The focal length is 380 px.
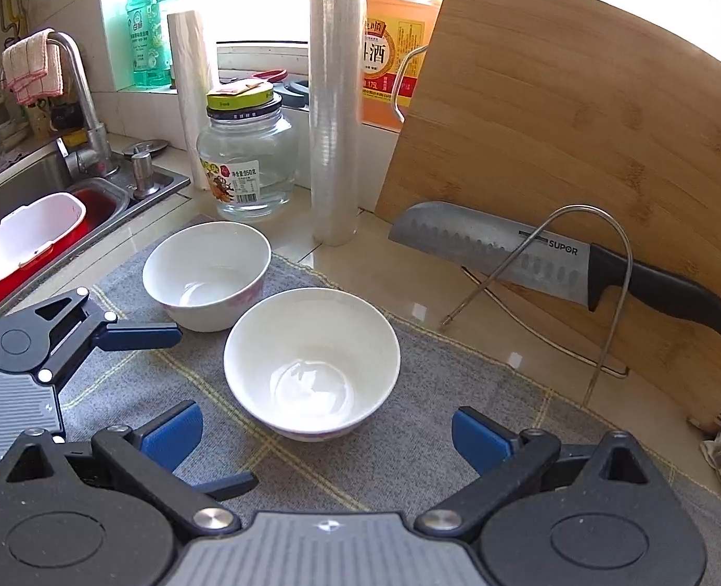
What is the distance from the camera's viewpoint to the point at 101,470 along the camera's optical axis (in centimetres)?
6.8

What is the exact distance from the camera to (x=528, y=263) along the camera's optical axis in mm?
270

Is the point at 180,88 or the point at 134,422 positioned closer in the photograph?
the point at 134,422

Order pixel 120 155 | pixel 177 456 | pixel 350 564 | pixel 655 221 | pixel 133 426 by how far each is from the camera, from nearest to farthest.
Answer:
1. pixel 350 564
2. pixel 177 456
3. pixel 655 221
4. pixel 133 426
5. pixel 120 155

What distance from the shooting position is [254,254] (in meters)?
0.32

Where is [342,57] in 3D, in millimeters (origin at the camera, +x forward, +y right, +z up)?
(274, -11, 192)

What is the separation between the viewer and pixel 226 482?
6.24 inches

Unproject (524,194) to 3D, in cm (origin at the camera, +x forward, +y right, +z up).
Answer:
(26.4, 12.3, 7.4)

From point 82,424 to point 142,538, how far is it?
0.26 metres

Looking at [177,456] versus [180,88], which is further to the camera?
[180,88]

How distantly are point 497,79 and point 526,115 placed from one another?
3.7cm

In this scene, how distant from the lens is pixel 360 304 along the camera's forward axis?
268 mm

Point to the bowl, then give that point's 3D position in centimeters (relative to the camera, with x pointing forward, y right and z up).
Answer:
(312, 360), at (28.2, -3.5, -5.0)

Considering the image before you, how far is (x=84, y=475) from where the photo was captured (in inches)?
2.59

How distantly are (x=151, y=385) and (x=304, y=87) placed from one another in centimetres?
39.6

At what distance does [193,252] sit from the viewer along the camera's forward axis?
0.33 metres

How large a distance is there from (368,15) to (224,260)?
28.0 cm

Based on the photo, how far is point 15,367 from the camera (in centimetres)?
12.6
